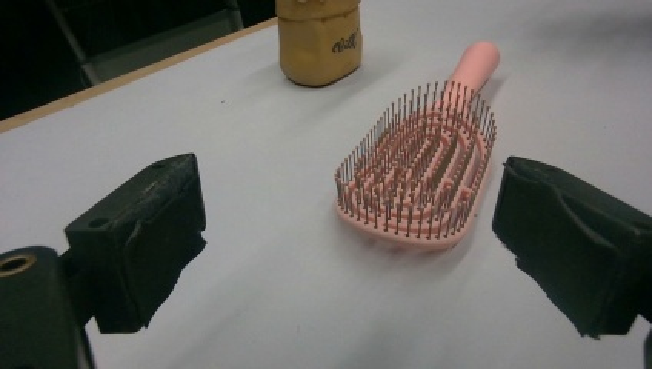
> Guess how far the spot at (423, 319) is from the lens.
Roughly 5.6 inches
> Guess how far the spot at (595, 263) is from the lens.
Roughly 2.5 inches
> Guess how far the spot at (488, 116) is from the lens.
Roughly 9.9 inches
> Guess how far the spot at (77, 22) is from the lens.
Roughly 52.4 inches
